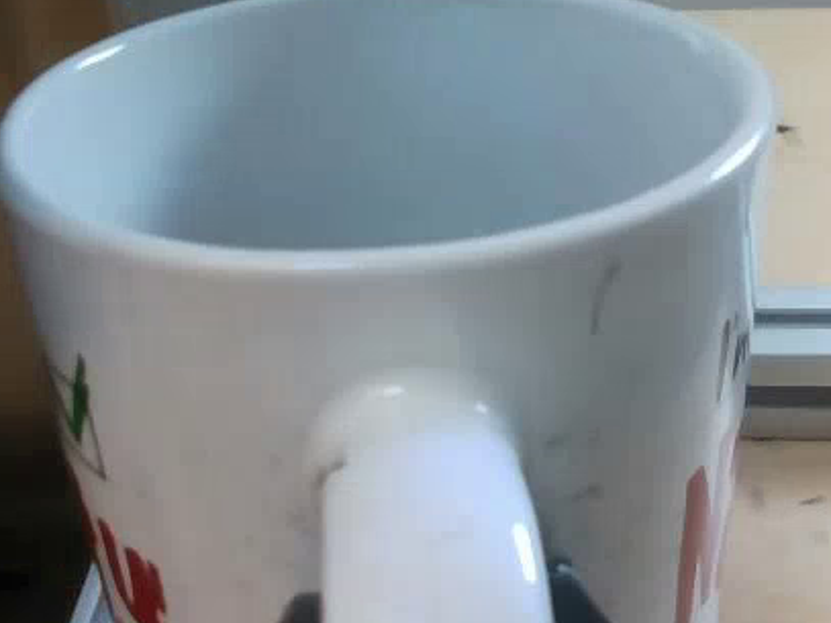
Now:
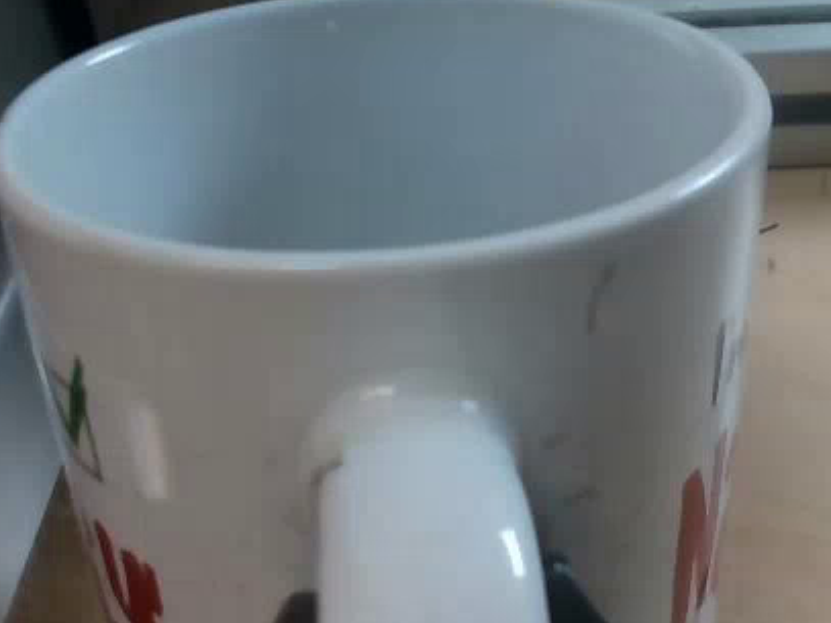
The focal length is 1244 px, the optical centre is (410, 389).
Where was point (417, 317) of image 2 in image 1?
moved
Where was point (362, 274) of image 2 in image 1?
moved
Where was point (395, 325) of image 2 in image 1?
moved
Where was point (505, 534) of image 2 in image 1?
moved
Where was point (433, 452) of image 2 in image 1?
moved
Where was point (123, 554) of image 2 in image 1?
on the gripper
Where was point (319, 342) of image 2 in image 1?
moved
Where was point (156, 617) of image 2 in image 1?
on the gripper
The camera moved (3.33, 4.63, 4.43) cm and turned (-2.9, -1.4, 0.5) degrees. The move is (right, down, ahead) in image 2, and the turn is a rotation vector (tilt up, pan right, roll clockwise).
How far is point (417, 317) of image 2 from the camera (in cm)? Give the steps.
Same point in image 1: it moved, so can't triangulate
Depth ≈ 10.7 cm
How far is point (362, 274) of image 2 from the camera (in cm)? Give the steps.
Same point in image 1: it moved, so can't triangulate
Depth ≈ 10.4 cm
